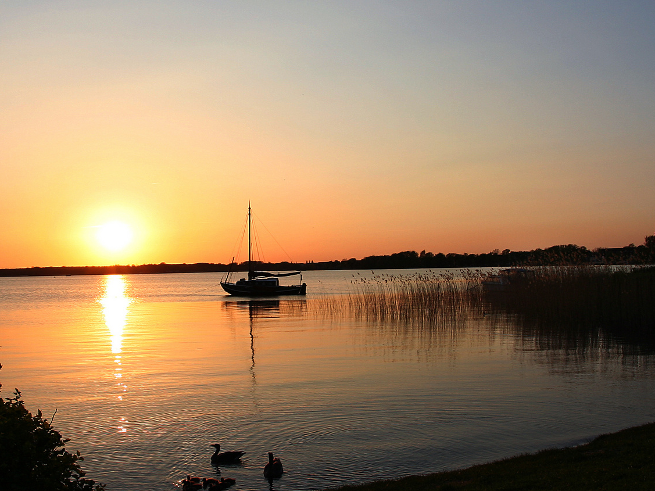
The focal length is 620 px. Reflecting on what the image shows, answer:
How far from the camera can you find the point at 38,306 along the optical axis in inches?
2171

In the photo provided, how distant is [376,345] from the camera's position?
2344 cm

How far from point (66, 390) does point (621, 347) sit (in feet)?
55.2

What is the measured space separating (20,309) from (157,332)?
24077 mm

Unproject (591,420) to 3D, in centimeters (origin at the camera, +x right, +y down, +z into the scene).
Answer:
(482, 319, 1115)

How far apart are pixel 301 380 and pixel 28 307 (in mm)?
44036

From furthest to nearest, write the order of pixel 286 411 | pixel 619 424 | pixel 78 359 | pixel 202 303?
pixel 202 303 → pixel 78 359 → pixel 286 411 → pixel 619 424

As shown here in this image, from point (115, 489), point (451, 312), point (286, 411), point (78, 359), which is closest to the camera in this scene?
point (115, 489)

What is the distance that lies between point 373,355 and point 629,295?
11306 millimetres

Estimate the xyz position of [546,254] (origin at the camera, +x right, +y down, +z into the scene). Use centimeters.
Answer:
(1061, 44, 2958)

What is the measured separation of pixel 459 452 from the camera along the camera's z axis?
9556 mm

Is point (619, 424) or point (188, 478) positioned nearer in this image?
point (188, 478)

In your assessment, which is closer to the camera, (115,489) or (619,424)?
(115,489)

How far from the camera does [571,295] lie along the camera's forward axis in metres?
26.2

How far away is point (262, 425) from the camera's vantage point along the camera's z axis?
11649mm

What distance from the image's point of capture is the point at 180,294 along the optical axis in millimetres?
76966

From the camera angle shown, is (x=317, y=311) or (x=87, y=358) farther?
(x=317, y=311)

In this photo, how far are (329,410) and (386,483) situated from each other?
483 cm

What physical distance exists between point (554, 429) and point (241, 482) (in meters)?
5.51

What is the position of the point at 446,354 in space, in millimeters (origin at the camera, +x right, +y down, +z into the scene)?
(3937, 3599, 20454)

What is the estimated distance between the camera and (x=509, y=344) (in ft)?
72.2

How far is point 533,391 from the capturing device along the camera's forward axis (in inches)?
548

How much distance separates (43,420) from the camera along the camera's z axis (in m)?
6.40
